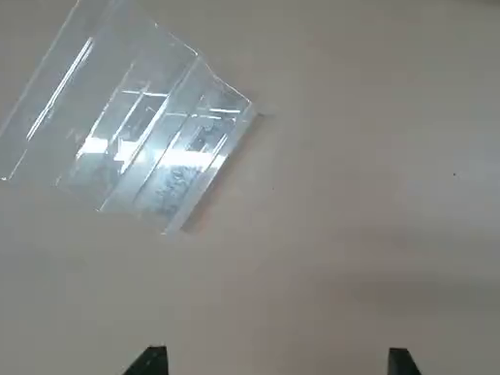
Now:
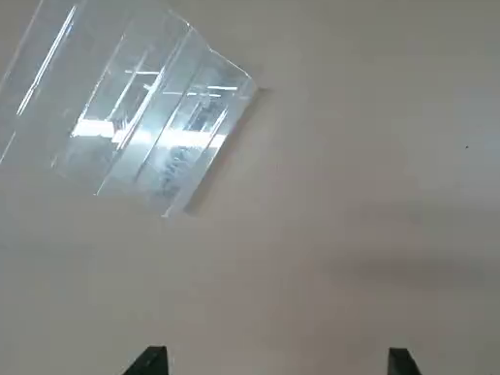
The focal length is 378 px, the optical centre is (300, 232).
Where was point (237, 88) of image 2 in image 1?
[240, 112]
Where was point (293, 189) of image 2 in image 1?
[289, 210]
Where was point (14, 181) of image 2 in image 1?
[15, 195]
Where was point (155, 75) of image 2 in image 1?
[162, 97]
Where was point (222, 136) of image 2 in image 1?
[222, 157]
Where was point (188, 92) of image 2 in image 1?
[192, 114]
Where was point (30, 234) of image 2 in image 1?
[28, 247]
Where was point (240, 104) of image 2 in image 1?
[241, 127]
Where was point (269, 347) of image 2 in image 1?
[262, 364]
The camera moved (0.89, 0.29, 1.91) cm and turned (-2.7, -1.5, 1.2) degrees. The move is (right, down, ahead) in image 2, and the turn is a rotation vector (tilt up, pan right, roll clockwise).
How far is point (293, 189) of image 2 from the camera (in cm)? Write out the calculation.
In image 1: (289, 210)
Lens distortion: small
Corrected for the turn = (289, 210) rotated by (2.7, 1.5, -1.2) degrees = (298, 192)
Parallax in x = 298 - 293 = 5 px, too small to triangulate
Estimated depth ≈ 60.9 cm
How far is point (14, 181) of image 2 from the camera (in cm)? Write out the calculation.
In image 1: (15, 195)
Lens distortion: small
Corrected for the turn = (15, 195) rotated by (2.7, 1.5, -1.2) degrees = (28, 184)
Parallax in x = 28 - 14 = 14 px
Pixels from centre = 28 - 300 = -272 px
Depth = (focal length × move right - pixels from centre × move ahead) / parallax = (378 × 0.89 - (-272) × 1.91) / 14 = (336.42 - (-519.52)) / 14 = 855.94 / 14 = 61.1 cm
